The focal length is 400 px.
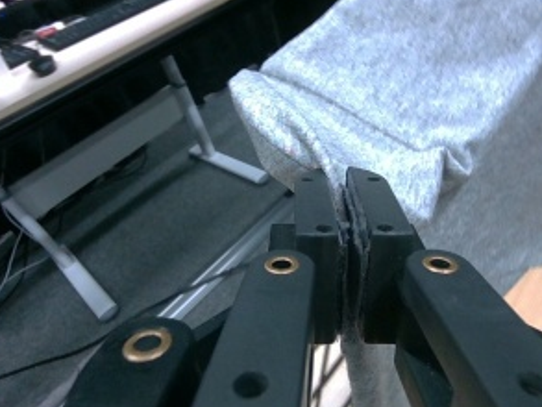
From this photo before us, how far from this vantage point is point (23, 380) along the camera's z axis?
4.342 ft

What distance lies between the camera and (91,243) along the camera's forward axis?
1731mm

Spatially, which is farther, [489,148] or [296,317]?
[489,148]

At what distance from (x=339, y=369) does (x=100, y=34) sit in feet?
3.820

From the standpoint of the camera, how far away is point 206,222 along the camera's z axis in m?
1.643

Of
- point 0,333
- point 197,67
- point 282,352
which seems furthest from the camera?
point 197,67

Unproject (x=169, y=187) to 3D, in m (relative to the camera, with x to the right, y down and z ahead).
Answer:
(-0.457, -0.071, 1.886)

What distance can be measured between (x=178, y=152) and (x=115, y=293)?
836 mm

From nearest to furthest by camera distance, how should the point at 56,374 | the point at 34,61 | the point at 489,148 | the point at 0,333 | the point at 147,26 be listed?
the point at 489,148
the point at 34,61
the point at 147,26
the point at 56,374
the point at 0,333

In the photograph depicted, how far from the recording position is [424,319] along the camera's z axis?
0.067 metres

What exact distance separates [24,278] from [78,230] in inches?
10.69

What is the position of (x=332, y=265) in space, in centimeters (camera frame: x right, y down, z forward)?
(1.4, 1.4, 8.8)

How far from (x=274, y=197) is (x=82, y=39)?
2.750 ft

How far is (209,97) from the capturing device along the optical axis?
7.911ft

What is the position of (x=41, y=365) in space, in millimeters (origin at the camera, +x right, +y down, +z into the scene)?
(-730, 520, 1346)

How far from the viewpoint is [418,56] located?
181mm

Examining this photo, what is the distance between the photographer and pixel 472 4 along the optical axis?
0.174 metres

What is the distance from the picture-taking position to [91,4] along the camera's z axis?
1.415 meters

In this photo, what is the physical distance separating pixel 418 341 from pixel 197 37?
1.185 m

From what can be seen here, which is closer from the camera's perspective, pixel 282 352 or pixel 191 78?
pixel 282 352

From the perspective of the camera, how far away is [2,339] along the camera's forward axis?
1467 millimetres

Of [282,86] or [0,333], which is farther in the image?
[0,333]

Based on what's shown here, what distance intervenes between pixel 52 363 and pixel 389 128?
148.8 centimetres
